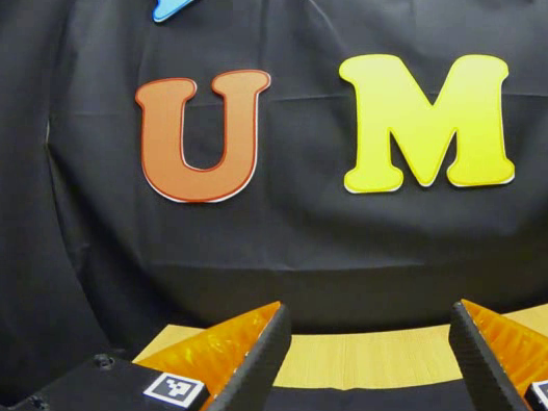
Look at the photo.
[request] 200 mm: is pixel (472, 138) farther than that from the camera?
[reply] Yes
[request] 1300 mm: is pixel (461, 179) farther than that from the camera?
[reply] No
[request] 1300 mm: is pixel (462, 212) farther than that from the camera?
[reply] No
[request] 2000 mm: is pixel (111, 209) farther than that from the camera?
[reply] No
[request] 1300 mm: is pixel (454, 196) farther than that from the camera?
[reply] No
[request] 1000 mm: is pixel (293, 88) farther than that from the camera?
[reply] No
